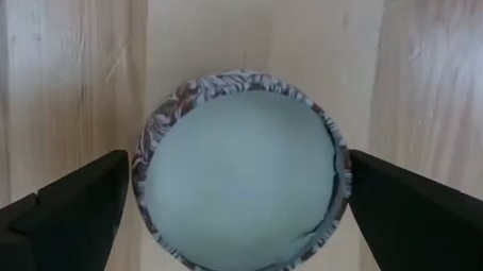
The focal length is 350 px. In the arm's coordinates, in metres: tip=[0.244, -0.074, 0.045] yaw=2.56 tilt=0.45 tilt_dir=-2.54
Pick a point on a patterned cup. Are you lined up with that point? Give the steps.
Patterned cup: pixel (276, 215)
Spot straight below the gripper: (238, 168)
Error right in the image: about 0.006 m
Error up in the image: about -0.011 m
Image right, in the arm's axes = (cos(yaw), sin(yaw)) = (cos(2.56), sin(2.56)) = (-0.836, 0.549)
Image up, in the arm's axes = (-sin(yaw), cos(yaw)) = (-0.549, -0.836)
Move = error right * image right + error up * image up = 0.006 * (-0.836, 0.549) + (-0.011) * (-0.549, -0.836) = (0.001, 0.012) m
New position = tip + move = (0.244, -0.074) + (0.001, 0.012) = (0.245, -0.062) m
Length of the move = sqrt(0.001^2 + 0.012^2) = 0.012 m
Lined up (within 0.02 m)? 0.012 < 0.02, so yes
